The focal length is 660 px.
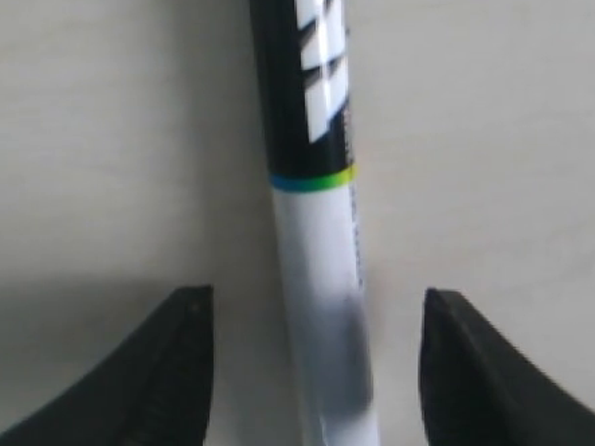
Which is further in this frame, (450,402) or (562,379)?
(562,379)

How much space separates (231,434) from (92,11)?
0.089m

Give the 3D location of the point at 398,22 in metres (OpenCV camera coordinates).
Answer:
(0.017, -0.034, 0.109)

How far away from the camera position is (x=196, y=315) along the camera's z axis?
0.347 ft

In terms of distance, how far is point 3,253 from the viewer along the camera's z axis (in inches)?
4.91

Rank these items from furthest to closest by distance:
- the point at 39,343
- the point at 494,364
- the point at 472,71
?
the point at 39,343
the point at 472,71
the point at 494,364

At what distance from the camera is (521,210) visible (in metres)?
0.124

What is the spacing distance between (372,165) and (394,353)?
0.135ft

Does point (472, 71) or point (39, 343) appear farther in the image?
point (39, 343)

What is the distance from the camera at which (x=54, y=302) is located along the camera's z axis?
12.9cm

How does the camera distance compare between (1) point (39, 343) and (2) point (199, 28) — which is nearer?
(2) point (199, 28)

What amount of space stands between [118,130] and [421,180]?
0.055 metres

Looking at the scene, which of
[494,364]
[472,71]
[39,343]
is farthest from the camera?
[39,343]

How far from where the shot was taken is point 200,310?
0.107 m

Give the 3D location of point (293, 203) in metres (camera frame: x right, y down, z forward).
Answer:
(-0.001, -0.003, 0.107)

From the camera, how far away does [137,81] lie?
0.112 m

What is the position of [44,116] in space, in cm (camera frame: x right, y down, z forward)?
(-4.3, -1.8, 11.4)

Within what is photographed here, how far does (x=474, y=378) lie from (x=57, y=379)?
8.5 cm

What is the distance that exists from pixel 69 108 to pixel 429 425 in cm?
8.2

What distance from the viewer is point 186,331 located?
10.1cm

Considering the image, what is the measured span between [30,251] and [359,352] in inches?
2.47

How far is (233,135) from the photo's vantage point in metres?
0.117

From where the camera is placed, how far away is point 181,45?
0.110 metres
